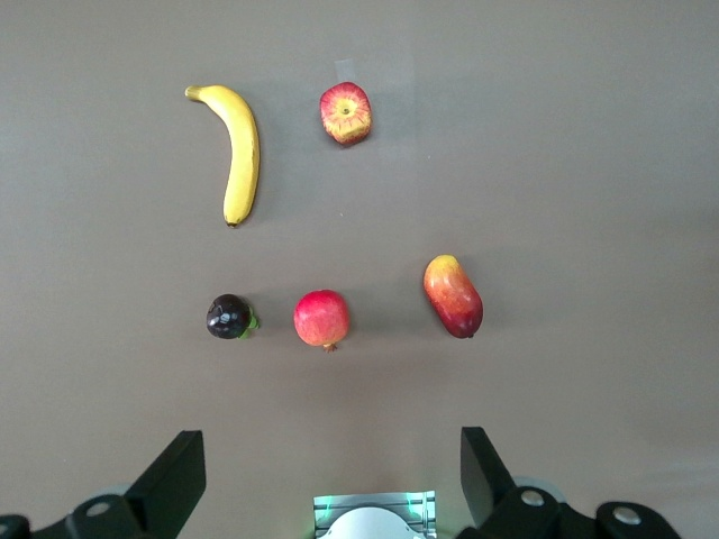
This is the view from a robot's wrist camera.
camera-to-spot at (188, 399) distance - 66.5 centimeters
deeper object, the spot at (599, 412) vs the spot at (62, 27) - the spot at (599, 412)
the spot at (209, 20) distance from viewpoint - 57.0 centimeters
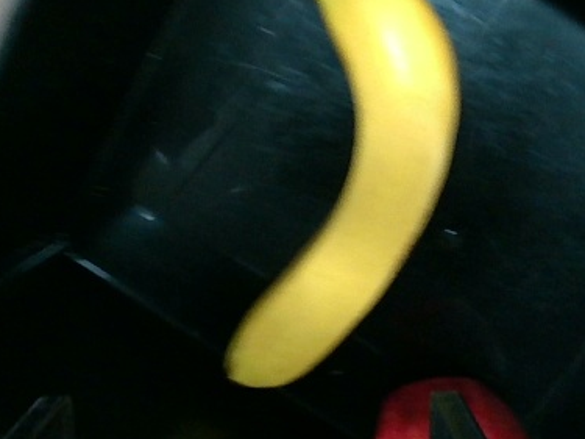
camera-to-spot at (24, 52) distance - 17.1 centimeters
the spot at (284, 375) distance from viewpoint - 26.0 centimeters
